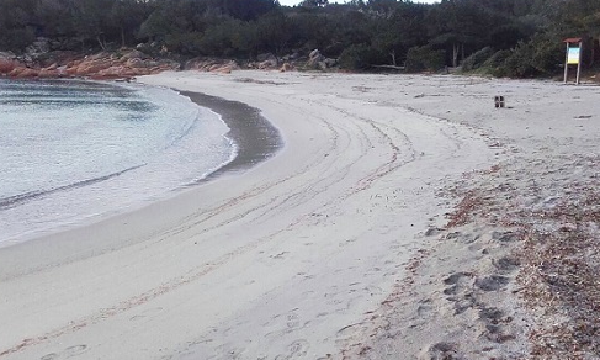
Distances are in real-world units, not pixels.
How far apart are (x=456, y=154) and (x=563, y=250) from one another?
537 centimetres

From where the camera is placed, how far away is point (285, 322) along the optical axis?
163 inches

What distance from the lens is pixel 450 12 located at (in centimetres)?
3737

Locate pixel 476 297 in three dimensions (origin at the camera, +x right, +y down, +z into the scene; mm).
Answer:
(1144, 764, 4145)

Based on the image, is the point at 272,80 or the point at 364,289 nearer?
the point at 364,289

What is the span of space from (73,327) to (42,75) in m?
52.1

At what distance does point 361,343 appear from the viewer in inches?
145

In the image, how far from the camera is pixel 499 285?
4.32 m

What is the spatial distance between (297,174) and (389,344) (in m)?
6.53

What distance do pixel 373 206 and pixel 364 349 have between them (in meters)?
3.62

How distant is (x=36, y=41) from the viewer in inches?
2554

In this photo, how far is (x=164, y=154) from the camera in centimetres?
1356

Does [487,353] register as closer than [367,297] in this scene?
Yes

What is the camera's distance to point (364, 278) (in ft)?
15.9

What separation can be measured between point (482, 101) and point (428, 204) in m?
11.4

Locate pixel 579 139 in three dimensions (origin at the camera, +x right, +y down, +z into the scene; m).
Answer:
(4.74, -0.68, 10.77)

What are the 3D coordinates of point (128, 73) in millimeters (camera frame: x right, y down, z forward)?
(-12906, -8052, 49922)

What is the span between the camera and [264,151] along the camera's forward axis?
13.3m

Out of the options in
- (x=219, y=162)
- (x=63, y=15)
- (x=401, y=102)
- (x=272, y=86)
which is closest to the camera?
(x=219, y=162)

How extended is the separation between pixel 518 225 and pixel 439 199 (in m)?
1.55

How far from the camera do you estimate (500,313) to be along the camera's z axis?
386cm

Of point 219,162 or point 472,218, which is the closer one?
point 472,218

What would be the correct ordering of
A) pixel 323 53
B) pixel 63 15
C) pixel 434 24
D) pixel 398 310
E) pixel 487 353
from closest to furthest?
pixel 487 353, pixel 398 310, pixel 434 24, pixel 323 53, pixel 63 15
